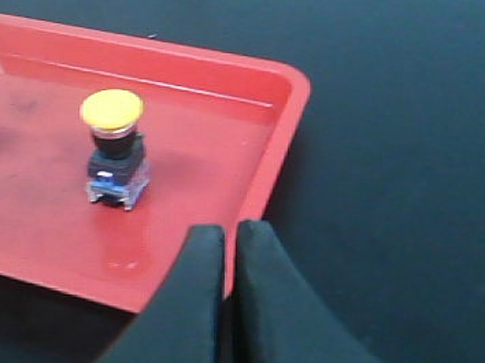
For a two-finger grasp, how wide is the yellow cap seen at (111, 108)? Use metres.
0.039 m
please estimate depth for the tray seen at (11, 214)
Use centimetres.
45.8 cm
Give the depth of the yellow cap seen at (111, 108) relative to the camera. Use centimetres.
43.0 cm
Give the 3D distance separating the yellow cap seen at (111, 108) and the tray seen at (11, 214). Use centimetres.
10.4 cm
